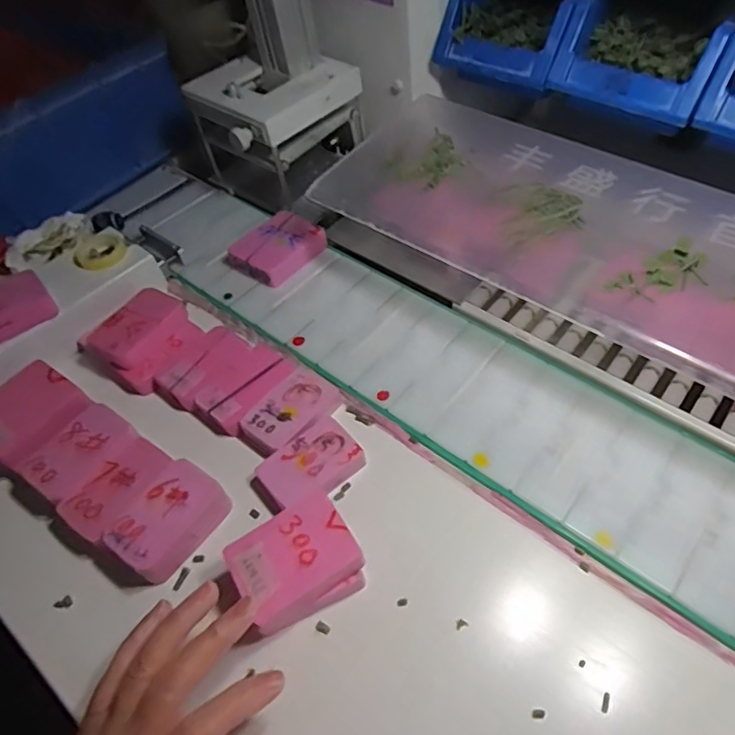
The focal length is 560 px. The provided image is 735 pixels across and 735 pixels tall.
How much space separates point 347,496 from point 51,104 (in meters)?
0.50

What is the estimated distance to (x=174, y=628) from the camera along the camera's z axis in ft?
1.00

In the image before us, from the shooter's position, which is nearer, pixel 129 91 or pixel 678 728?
pixel 678 728

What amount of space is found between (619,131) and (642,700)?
1.883 ft

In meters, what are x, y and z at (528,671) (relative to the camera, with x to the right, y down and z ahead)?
(0.095, 0.177, 0.316)

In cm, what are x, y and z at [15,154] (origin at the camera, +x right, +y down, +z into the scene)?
(-33.5, -20.5, 57.4)

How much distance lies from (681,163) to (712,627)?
0.49m

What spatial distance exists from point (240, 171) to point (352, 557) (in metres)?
0.47

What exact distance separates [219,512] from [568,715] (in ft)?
0.82

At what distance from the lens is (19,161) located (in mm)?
580

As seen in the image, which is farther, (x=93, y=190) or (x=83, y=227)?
(x=93, y=190)

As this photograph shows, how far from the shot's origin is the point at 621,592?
337 millimetres

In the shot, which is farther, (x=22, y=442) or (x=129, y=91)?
(x=129, y=91)

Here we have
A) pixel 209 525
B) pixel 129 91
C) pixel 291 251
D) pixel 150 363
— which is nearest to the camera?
pixel 209 525

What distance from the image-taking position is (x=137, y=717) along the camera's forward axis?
0.29m

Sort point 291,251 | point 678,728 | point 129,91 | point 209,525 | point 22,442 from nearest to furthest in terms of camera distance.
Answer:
1. point 678,728
2. point 209,525
3. point 22,442
4. point 291,251
5. point 129,91

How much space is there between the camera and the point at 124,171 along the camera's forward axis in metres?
0.68

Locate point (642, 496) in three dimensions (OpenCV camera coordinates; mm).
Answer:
(190, 89, 365)

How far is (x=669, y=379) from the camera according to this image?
42.8cm

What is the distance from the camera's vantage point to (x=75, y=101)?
599 millimetres

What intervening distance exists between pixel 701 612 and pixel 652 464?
0.327 ft

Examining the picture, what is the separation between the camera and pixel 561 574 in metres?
0.35

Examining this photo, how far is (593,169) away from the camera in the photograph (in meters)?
0.44
